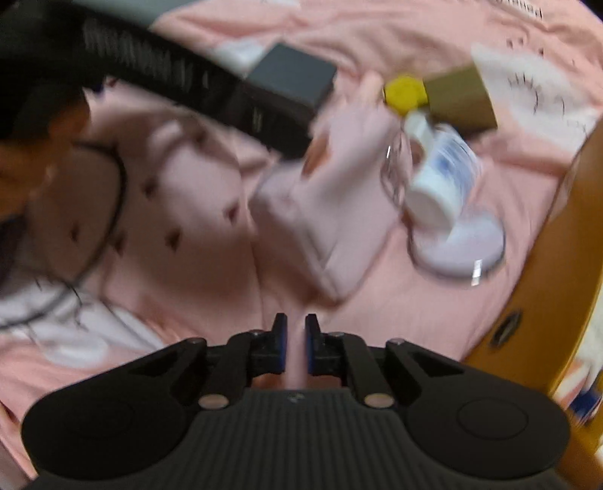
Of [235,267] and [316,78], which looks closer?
[235,267]

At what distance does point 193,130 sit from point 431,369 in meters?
0.198

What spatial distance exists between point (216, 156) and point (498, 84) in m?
0.320

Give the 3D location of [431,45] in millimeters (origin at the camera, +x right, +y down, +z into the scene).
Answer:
(157, -244, 237)

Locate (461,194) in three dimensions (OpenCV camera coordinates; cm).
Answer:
(11.9, -4.3, 17.8)

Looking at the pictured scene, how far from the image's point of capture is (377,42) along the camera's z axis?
0.255 meters

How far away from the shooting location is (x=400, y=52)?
0.839 feet

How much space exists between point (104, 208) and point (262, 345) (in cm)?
15.2

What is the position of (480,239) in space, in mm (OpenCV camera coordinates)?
(131, -10, 172)

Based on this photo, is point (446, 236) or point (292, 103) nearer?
point (446, 236)

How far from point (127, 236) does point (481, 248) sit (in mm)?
245

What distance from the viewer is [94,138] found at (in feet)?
0.522

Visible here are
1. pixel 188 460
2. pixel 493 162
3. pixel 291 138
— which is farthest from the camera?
pixel 493 162

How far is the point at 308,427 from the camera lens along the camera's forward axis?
4.9 cm

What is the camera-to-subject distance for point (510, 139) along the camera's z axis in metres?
0.200

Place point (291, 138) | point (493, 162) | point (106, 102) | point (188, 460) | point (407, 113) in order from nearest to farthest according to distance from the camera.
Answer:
point (188, 460)
point (291, 138)
point (106, 102)
point (493, 162)
point (407, 113)

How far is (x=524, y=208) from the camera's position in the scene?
0.569 feet

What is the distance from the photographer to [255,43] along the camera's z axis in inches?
11.55

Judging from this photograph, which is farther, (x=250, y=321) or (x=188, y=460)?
(x=250, y=321)

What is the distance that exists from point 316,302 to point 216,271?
0.240ft

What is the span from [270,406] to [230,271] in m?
0.151

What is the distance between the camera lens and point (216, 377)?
0.223ft

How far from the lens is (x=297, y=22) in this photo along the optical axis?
0.309 metres
